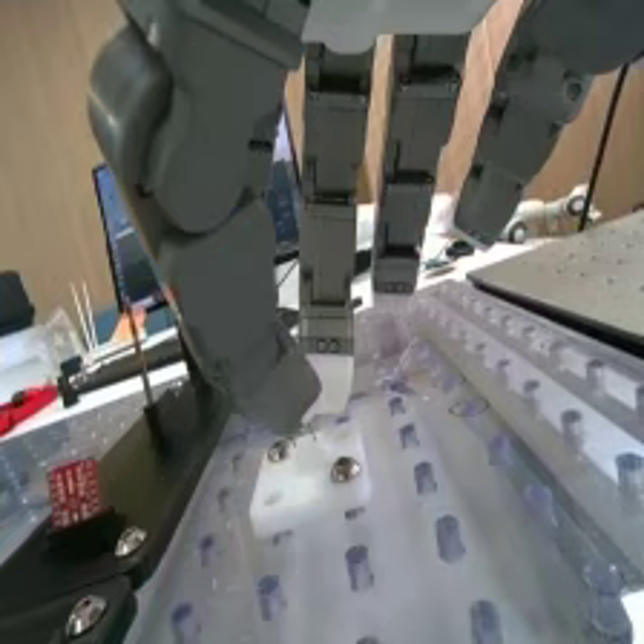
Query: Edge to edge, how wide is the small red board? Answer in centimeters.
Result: 1.9 cm
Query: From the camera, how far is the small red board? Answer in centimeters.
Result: 14.4 cm
